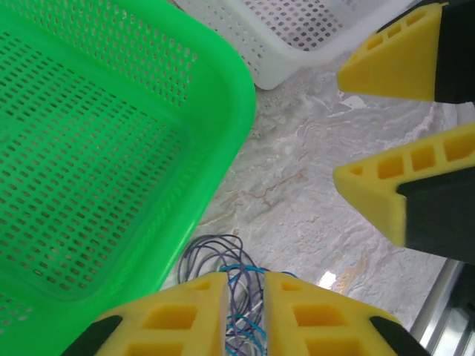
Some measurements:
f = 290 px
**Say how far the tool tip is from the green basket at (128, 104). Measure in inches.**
approx 9.9 in

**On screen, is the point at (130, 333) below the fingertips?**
Yes.

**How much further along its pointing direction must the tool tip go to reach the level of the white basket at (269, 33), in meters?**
Estimated 0.189 m.

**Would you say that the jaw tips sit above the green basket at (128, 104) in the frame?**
No.

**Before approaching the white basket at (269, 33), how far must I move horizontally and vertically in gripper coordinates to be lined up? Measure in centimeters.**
It's 1.9 cm to the right and 7.7 cm up.

